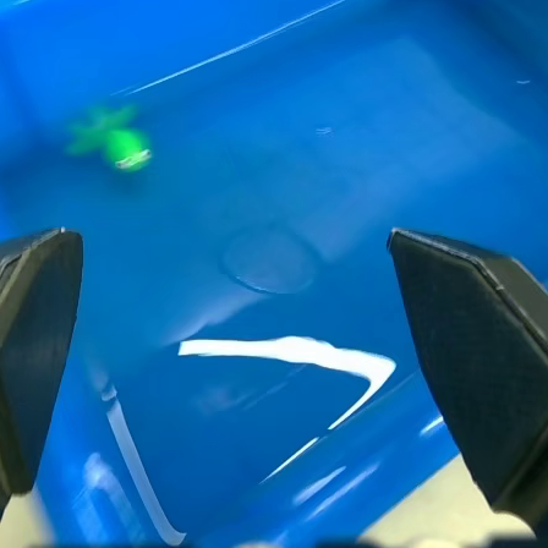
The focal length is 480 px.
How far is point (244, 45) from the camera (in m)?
0.234
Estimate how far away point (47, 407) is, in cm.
7.5
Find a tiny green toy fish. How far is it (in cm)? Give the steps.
Location: (110, 135)
Endpoints: (78, 123), (148, 145)
Apparent span = √((148 - 78)² + (145 - 123)²) = 73 px
Real span ≈ 3.2 cm
Distance from the camera = focal length × real span / apparent span = 480 × 3.2 / 73 = 21.0 cm
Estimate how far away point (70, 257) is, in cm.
9.1
